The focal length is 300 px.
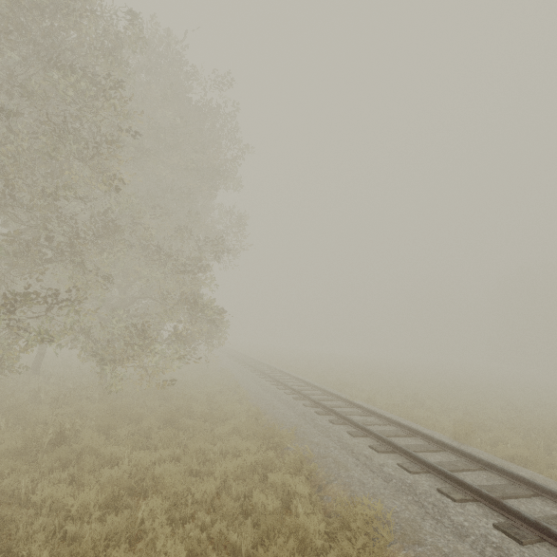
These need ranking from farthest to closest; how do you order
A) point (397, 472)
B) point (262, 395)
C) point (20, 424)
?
point (262, 395), point (20, 424), point (397, 472)

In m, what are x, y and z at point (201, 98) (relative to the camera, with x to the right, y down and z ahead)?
(-3.42, -7.98, 13.17)

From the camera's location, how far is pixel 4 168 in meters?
7.11

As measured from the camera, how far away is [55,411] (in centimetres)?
841

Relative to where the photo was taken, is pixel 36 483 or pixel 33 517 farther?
pixel 36 483

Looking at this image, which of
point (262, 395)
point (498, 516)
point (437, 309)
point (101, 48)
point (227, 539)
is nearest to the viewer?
point (227, 539)

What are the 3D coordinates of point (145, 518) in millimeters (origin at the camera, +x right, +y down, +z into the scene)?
(-2058, 3692, 4699)

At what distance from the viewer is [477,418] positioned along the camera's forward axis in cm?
1286

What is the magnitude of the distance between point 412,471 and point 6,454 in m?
8.39

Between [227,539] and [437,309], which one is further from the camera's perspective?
[437,309]

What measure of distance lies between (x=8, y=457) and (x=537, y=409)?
23932 mm

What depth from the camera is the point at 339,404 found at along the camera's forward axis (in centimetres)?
1225

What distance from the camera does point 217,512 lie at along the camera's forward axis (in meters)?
5.02

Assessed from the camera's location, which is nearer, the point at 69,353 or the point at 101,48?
the point at 101,48

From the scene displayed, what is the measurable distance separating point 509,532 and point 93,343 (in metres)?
11.7

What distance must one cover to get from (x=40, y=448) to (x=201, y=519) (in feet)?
15.0

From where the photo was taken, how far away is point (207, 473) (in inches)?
269

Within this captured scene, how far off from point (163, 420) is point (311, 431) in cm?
480

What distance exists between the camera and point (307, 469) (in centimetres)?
692

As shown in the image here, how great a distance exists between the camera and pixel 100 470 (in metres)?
6.11
